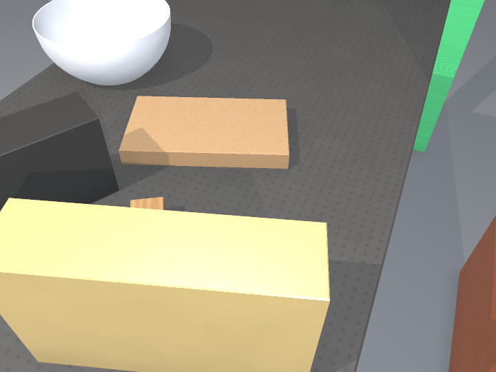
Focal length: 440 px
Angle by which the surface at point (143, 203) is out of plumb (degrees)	90
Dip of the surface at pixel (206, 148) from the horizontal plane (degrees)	1
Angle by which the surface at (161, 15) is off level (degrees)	78
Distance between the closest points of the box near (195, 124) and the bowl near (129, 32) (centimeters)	4
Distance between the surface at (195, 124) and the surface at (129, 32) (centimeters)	26
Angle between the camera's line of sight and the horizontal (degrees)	46
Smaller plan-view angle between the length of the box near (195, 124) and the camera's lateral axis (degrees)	1
